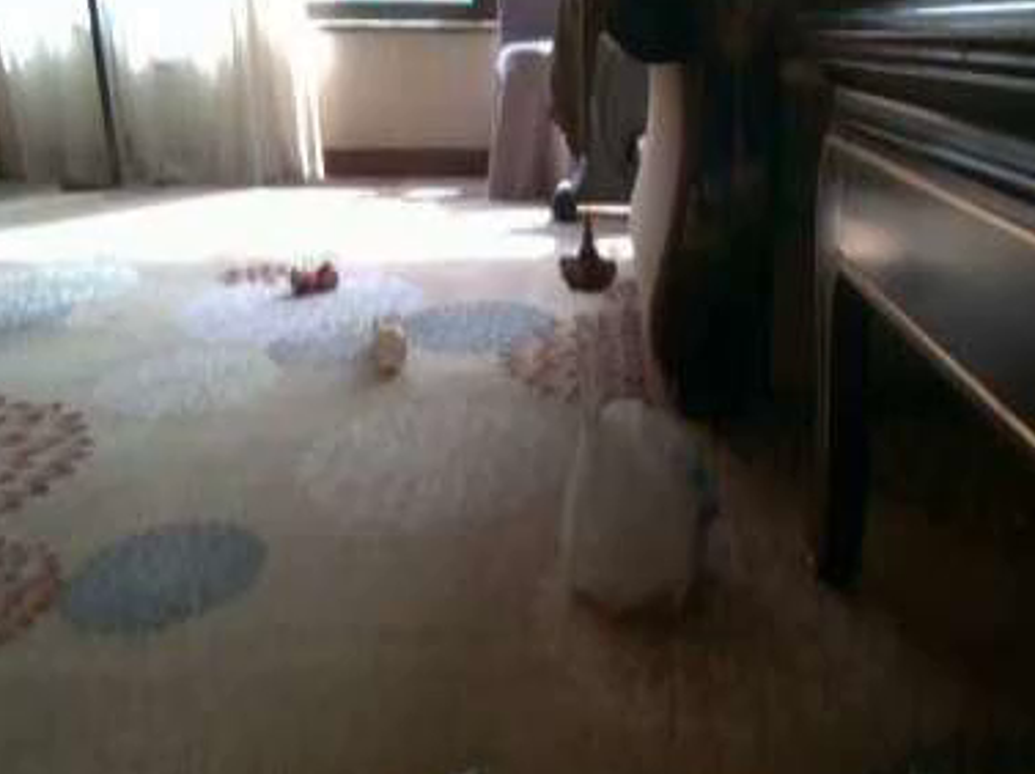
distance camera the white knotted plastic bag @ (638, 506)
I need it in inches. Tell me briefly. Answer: Measured from the camera, the white knotted plastic bag @ (638, 506) is 40.9 in away.
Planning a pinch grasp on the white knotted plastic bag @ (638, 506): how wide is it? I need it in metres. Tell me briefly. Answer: The white knotted plastic bag @ (638, 506) is roughly 0.173 m across.
